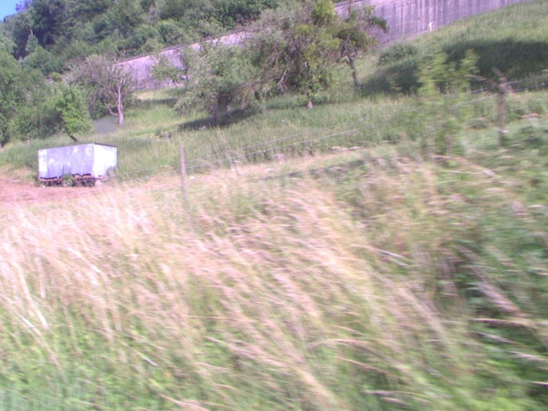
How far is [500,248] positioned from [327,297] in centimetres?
134

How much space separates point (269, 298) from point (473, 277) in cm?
148

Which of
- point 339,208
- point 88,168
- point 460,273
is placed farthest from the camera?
point 88,168

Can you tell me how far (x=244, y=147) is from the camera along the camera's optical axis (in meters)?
29.9

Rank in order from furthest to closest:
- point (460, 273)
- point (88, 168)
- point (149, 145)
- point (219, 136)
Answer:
point (149, 145), point (219, 136), point (88, 168), point (460, 273)

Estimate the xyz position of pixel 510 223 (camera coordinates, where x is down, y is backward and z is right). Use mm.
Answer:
(132, -3852, 1682)

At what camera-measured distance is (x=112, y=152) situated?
3210 centimetres

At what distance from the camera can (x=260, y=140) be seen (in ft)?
96.8

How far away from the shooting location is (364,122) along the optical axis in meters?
28.0

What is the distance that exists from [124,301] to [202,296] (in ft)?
2.71

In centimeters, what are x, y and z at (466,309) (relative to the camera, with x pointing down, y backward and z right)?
(74, -392, 141)

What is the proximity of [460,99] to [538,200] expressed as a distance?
1.73 metres

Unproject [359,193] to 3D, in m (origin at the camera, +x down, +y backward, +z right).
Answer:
(-0.12, -5.98, 0.96)

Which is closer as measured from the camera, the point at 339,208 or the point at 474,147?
the point at 339,208

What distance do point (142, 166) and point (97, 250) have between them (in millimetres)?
27213

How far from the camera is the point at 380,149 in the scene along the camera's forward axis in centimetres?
2295

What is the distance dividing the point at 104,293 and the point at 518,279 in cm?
338

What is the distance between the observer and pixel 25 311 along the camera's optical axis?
4.45 metres

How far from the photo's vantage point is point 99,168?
1211 inches

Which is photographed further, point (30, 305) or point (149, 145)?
point (149, 145)

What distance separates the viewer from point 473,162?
5.77m

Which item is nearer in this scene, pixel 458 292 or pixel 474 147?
pixel 458 292

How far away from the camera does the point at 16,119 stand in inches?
1799
